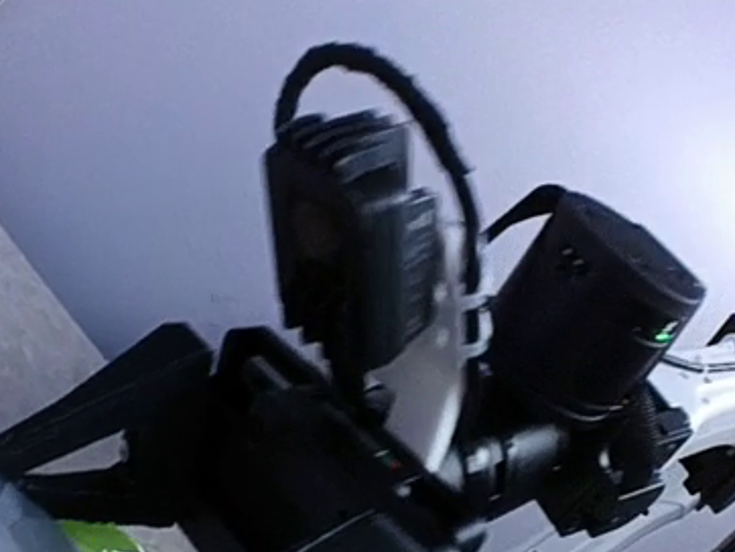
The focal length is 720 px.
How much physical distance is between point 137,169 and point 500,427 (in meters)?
0.585

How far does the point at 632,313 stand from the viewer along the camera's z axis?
21.2cm

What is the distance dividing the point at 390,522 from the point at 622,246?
12.1 cm

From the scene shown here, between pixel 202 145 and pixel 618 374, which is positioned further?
pixel 202 145

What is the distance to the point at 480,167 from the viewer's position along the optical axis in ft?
2.302

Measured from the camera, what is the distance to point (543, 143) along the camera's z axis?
69.8 cm

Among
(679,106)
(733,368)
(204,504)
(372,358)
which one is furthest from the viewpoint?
(679,106)

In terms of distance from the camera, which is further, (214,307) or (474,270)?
(214,307)

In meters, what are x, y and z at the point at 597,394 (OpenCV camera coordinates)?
(0.078, 0.038, 0.232)

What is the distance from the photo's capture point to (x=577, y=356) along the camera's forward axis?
224 mm

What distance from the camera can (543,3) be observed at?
692 mm

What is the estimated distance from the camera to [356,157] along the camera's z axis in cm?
13.9

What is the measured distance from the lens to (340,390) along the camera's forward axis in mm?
185

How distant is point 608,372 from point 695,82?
586 millimetres

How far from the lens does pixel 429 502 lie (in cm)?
16.6

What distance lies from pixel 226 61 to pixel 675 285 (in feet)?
1.928

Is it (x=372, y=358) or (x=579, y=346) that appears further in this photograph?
(x=579, y=346)

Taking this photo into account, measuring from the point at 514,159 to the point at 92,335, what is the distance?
1.554 ft

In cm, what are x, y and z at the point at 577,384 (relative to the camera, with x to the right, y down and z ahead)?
(7.0, 3.4, 22.9)

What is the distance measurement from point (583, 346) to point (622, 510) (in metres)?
0.089

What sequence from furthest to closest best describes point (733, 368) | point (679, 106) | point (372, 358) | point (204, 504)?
point (679, 106), point (733, 368), point (204, 504), point (372, 358)

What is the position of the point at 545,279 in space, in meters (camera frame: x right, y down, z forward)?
(0.056, 0.000, 0.224)

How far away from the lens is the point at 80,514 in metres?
0.190
